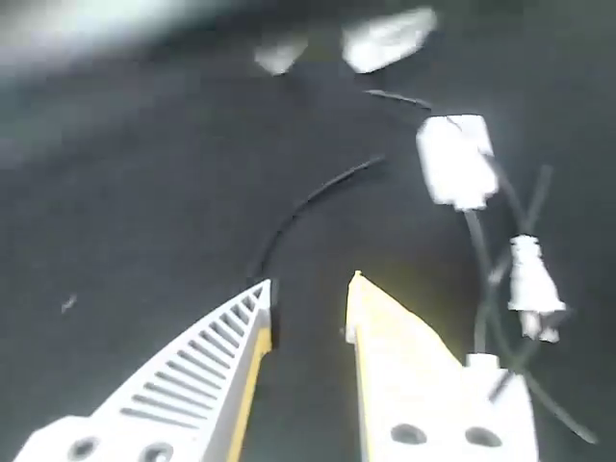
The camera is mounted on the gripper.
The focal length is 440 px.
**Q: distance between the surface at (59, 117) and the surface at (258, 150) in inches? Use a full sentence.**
The distance separating the surface at (59, 117) and the surface at (258, 150) is roughly 4.6 inches.

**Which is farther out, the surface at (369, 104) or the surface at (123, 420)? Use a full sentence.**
In terms of distance to the camera, between the surface at (369, 104) and the surface at (123, 420) the larger belongs to the surface at (369, 104).

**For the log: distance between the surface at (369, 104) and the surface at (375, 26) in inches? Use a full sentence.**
Measured in 3D, the distance from the surface at (369, 104) to the surface at (375, 26) is 1.8 inches.

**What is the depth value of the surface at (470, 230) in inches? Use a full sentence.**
The estimated depth of the surface at (470, 230) from the camera is 10.1 inches.

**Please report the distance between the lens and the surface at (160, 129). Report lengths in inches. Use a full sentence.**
The distance from the camera to the surface at (160, 129) is 10.3 inches.

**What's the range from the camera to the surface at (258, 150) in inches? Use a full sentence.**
The surface at (258, 150) is at a depth of 10.3 inches.

